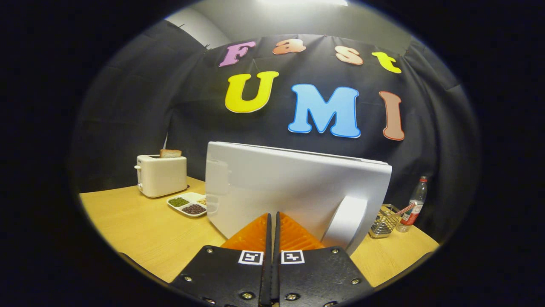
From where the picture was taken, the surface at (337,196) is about 118 mm away.
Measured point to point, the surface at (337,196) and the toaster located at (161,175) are 537 mm apart.
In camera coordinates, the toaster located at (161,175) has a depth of 372 mm.
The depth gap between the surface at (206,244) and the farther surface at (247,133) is 443 mm.
